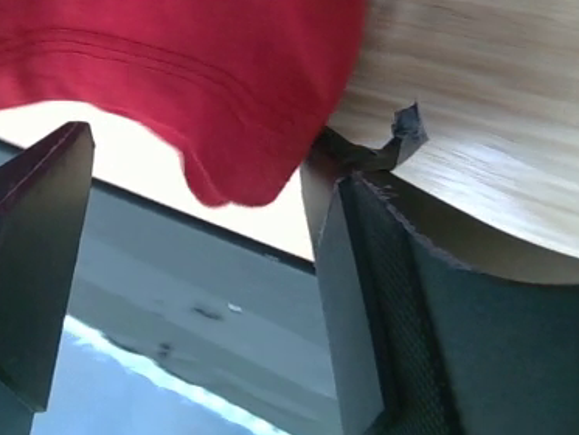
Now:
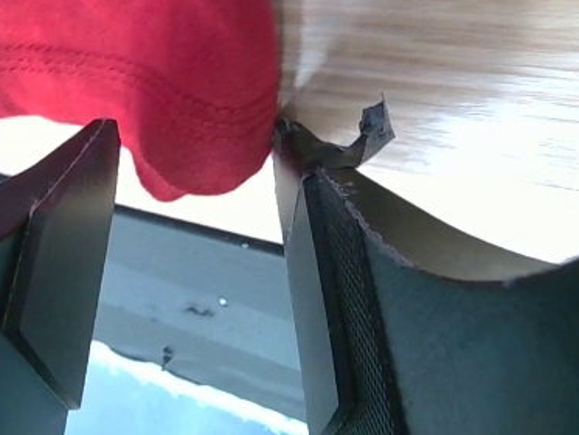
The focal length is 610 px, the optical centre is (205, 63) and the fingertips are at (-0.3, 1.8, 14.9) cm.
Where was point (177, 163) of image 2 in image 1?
[233, 169]
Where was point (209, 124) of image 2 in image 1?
[278, 135]
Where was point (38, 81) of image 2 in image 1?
[96, 68]
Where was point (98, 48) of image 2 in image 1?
[170, 44]
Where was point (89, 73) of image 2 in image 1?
[153, 67]
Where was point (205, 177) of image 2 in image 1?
[258, 186]
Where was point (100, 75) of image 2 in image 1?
[165, 70]
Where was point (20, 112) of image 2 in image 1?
[71, 96]
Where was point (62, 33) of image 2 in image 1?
[135, 24]
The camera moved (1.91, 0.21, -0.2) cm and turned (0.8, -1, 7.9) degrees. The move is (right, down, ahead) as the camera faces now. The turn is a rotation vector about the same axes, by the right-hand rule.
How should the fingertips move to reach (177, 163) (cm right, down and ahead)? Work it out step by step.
Same point in image 1: (233, 169)
Lens distortion: small
Corrected for the turn = (233, 169) rotated by (-0.8, 1, -7.9) degrees = (259, 172)
Shift in x = 259 - 177 = 82 px
Pixels from centre = 259 - 205 = 54 px
Depth = (focal length × move right - pixels from centre × move ahead) / shift = (610 × 1.91 - 54 × (-0.2)) / 82 = (1165.1 - (-10.8)) / 82 = 1175.9 / 82 = 14.3 cm
Right of the camera = (x - centre x) × depth / focal length = (177 - 205) × 14.3 / 610 = -0.7 cm
Down from the camera = (y - centre y) × depth / focal length = (163 - 63) × 14.3 / 610 = 2.3 cm
Offset = (right, down, depth) - fingertips = (-0.7, 2.3, 14.3) - (-0.3, 1.8, 14.9) = (-0.4, 0.5, -0.6) cm
Between the fingers? yes
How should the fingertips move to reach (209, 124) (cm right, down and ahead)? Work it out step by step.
Same point in image 1: (278, 135)
Lens distortion: small
Corrected for the turn = (278, 135) rotated by (-0.8, 1, -7.9) degrees = (299, 132)
Shift in x = 299 - 209 = 90 px
Pixels from centre = 299 - 205 = 94 px
Depth = (focal length × move right - pixels from centre × move ahead) / shift = (610 × 1.91 - 94 × (-0.2)) / 90 = (1165.1 - (-18.8)) / 90 = 1183.9 / 90 = 13.2 cm
Right of the camera = (x - centre x) × depth / focal length = (209 - 205) × 13.2 / 610 = 0.1 cm
Down from the camera = (y - centre y) × depth / focal length = (124 - 63) × 13.2 / 610 = 1.3 cm
Offset = (right, down, depth) - fingertips = (0.1, 1.3, 13.2) - (-0.3, 1.8, 14.9) = (0.4, -0.5, -1.7) cm
Between the fingers? maybe
